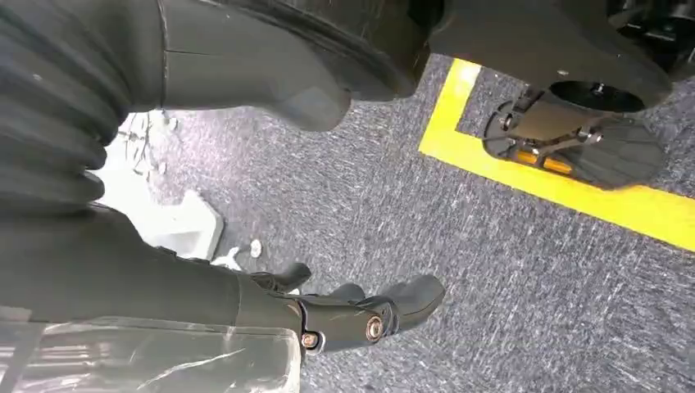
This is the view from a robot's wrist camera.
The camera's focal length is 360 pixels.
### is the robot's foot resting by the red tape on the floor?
The tape by the foot is yellow, not red.

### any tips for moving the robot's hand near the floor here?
Keep the fingers clear of the floor and move slowly so they don't snag or jam against it.

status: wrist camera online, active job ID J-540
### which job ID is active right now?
The active job ID is J-540.

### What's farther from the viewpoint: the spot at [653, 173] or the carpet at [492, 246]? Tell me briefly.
The carpet at [492, 246] is farther.

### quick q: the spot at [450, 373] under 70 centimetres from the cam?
Yes

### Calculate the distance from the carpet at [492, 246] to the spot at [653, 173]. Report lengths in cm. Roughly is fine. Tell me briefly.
Close to 19 centimetres.

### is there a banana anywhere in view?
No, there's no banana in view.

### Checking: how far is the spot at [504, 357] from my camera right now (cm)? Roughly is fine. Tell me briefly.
Approximately 46 centimetres.

